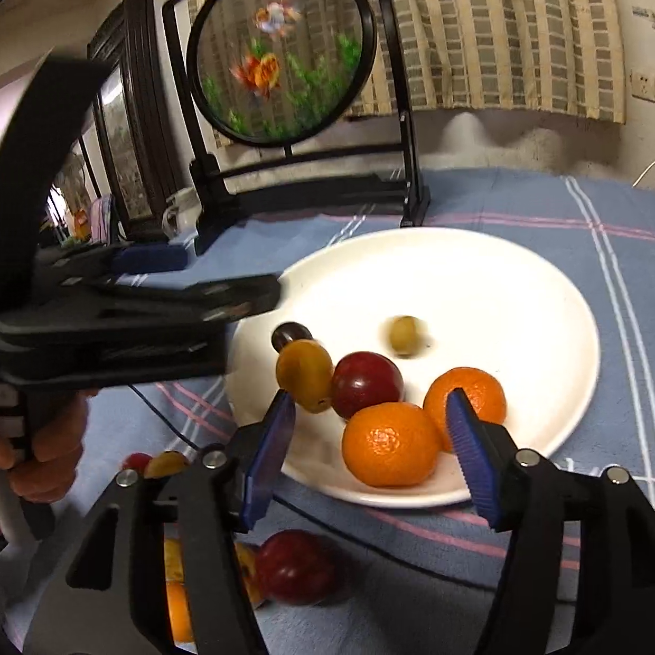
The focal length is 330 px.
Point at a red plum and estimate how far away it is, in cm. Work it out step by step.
Pixel: (367, 383)
Endpoints: (331, 393), (398, 369)
Size in the image = √((398 − 331)² + (393 − 369)²) = 71 px
Actual size ≈ 3.9 cm
Depth = focal length × actual size ÷ size in the image = 330 × 3.9 ÷ 71 = 18.1 cm
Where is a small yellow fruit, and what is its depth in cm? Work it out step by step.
Pixel: (405, 334)
Endpoints: (405, 316), (405, 356)
Size in the image = 356 − 316 = 40 px
Actual size ≈ 2.7 cm
Depth = focal length × actual size ÷ size in the image = 330 × 2.7 ÷ 40 = 22.3 cm
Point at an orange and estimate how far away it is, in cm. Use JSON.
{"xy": [391, 444], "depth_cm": 13.0}
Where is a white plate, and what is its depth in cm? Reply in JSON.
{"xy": [483, 275], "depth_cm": 26.7}
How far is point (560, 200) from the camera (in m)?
0.364
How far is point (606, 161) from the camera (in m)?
0.720
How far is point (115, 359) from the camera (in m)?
0.086
